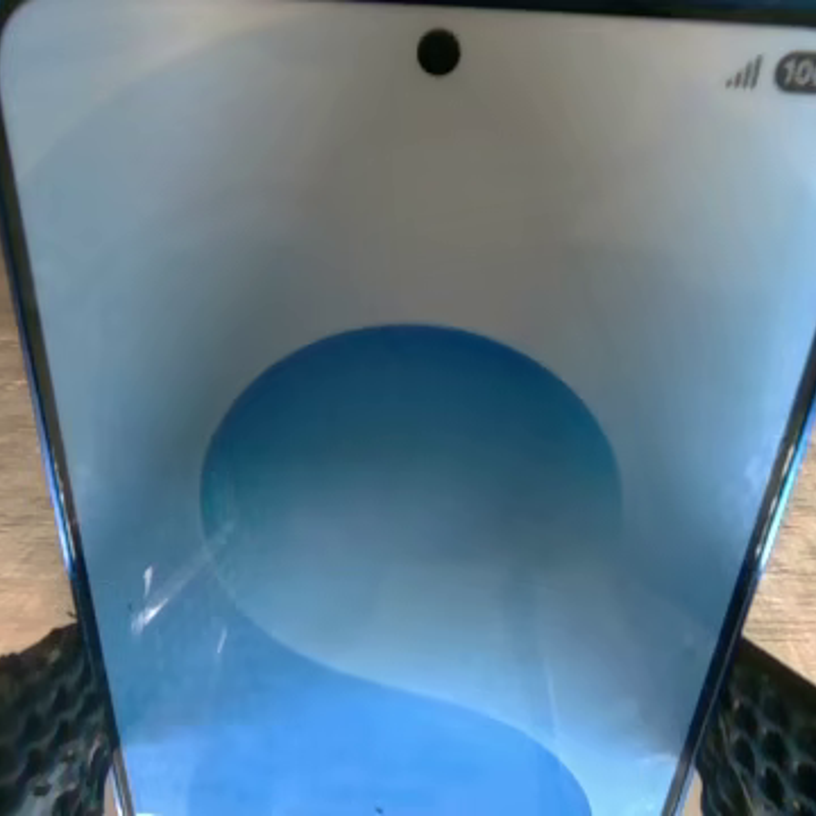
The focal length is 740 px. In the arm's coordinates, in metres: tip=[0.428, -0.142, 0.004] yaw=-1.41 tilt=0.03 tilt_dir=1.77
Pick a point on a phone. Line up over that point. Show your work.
Phone: at (434, 245)
Where the gripper would land: (410, 669)
Error right in the image ≈ 0.002 m
Error up in the image ≈ 0.056 m
Image right, in the arm's axes = (cos(yaw), sin(yaw)) = (cos(-1.41), sin(-1.41)) = (0.160, -0.987)
Image up, in the arm's axes = (-sin(yaw), cos(yaw)) = (0.987, 0.160)
Move = error right * image right + error up * image up = 0.002 * (0.160, -0.987) + 0.056 * (0.987, 0.160) = (0.056, 0.007) m
Target = tip + move = (0.428, -0.142) + (0.056, 0.007) = (0.484, -0.135) m
Distance to move = sqrt(0.056^2 + 0.007^2) = 0.056 m
Lined up to begin with (within 0.02 m)? 0.056 >= 0.02, so no
